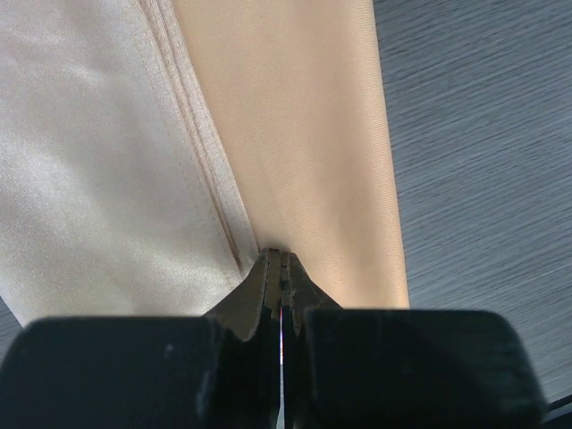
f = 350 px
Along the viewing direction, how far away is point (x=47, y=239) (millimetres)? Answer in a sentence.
Relative to the camera, point (x=47, y=239) sits at a depth of 134 millimetres.
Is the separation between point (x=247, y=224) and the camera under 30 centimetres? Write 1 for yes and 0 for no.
1
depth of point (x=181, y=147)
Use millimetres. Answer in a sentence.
From the viewpoint of this photo, point (x=181, y=147) is 130 millimetres away.
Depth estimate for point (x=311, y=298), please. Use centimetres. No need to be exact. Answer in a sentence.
The range from the camera to point (x=311, y=298) is 9 centimetres.
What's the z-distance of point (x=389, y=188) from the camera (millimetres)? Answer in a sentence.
From where the picture was taken, point (x=389, y=188) is about 151 millimetres away.
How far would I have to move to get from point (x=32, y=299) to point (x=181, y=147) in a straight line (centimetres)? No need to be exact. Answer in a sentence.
As the crow flies, point (x=32, y=299) to point (x=181, y=147) is 9 centimetres.
